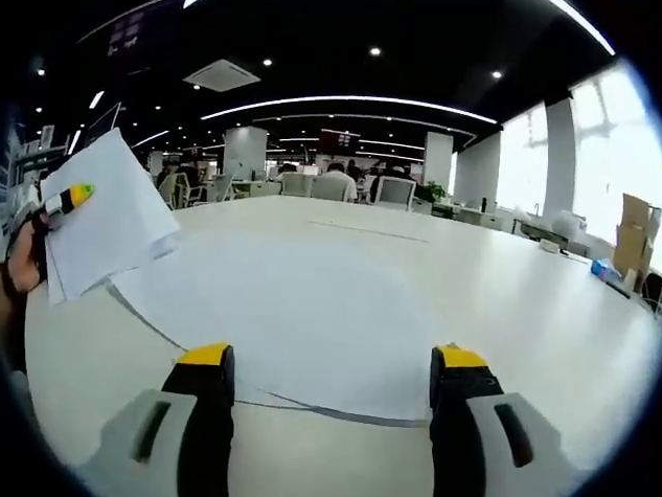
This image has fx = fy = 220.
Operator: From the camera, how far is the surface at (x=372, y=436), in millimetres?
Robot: 75 mm
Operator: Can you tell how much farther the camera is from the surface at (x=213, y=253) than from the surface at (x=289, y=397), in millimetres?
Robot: 177 mm
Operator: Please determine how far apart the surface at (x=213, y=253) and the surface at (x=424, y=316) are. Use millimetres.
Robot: 267 mm
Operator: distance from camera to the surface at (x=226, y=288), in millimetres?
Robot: 193 mm
